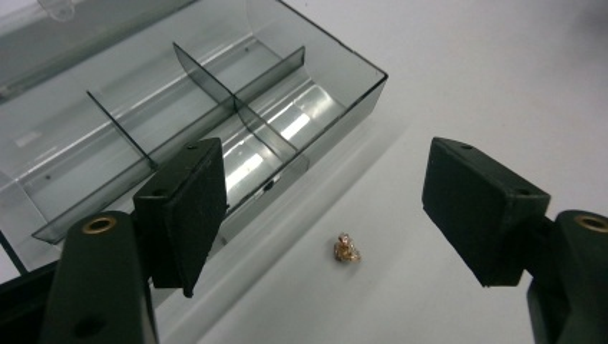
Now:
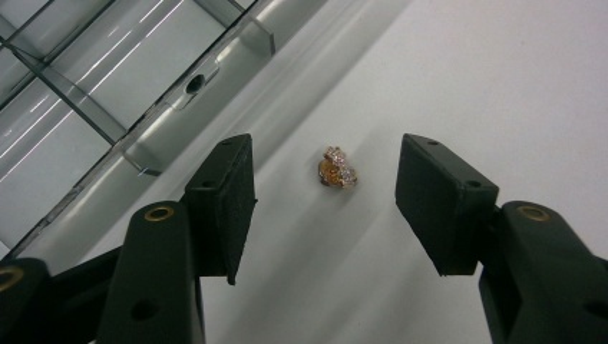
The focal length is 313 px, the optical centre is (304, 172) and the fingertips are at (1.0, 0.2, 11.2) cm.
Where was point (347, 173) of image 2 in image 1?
[355, 252]
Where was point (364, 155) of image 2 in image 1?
[366, 243]
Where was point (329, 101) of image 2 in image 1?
[340, 203]
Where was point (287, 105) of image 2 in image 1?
[312, 205]
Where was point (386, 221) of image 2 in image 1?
[384, 291]
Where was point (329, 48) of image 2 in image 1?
[340, 169]
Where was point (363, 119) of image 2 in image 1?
[364, 217]
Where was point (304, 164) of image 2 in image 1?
[322, 245]
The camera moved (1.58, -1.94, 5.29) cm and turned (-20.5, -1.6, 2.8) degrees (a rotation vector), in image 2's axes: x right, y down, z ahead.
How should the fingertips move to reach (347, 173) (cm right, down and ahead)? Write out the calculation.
Same point in image 1: (355, 252)
Lens distortion: small
Corrected for the turn = (355, 252) rotated by (20.5, 1.6, -2.8) degrees = (364, 136)
Parallax in y = 136 - 173 = -37 px
Pixels from centre = 136 - 172 = -36 px
Depth = (focal length * move down - pixels from centre * move ahead) / parallax = (313 * (-1.94) - (-36) * 5.29) / (-37) = (-607.22 - (-190.44)) / (-37) = -416.78 / (-37) = 11.3 cm
Right of the camera = (x - centre x) * depth / focal length = (347 - 304) * 11.3 / 313 = 1.6 cm
Down from the camera = (y - centre y) * depth / focal length = (173 - 172) * 11.3 / 313 = 0.0 cm
Offset = (right, down, depth) - fingertips = (1.6, 0.0, 11.3) - (1.0, 0.2, 11.2) = (0.6, -0.2, 0.1) cm
Would closing now pinch that exact spot? yes
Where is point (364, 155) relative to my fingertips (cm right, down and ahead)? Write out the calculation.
Same point in image 1: (366, 243)
Lens distortion: small
Corrected for the turn = (366, 243) rotated by (20.5, 1.6, -2.8) degrees = (375, 126)
Parallax in y = 126 - 155 = -29 px
Pixels from centre = 126 - 172 = -46 px
Depth = (focal length * move down - pixels from centre * move ahead) / parallax = (313 * (-1.94) - (-46) * 5.29) / (-29) = (-607.22 - (-243.34)) / (-29) = -363.88 / (-29) = 12.5 cm
Right of the camera = (x - centre x) * depth / focal length = (364 - 304) * 12.5 / 313 = 2.4 cm
Down from the camera = (y - centre y) * depth / focal length = (155 - 172) * 12.5 / 313 = -0.7 cm
Offset = (right, down, depth) - fingertips = (2.4, -0.7, 12.5) - (1.0, 0.2, 11.2) = (1.4, -0.9, 1.3) cm
Would closing now pinch that exact spot? no
